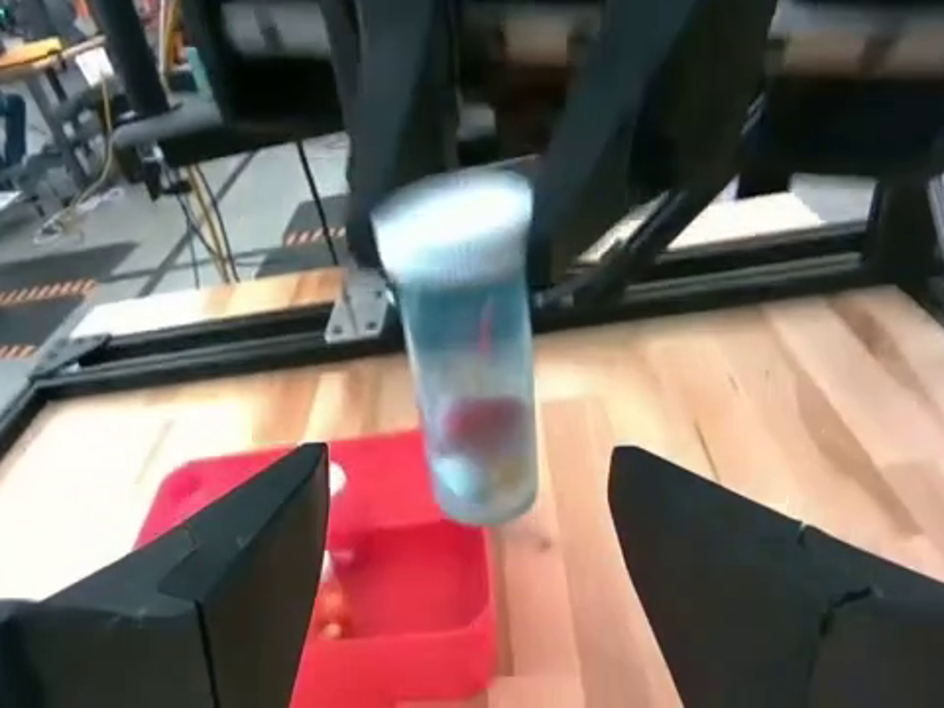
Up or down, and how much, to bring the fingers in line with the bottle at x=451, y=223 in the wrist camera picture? Approximately 4.3 cm up.
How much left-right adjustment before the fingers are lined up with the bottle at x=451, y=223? Close to 0.5 cm left.
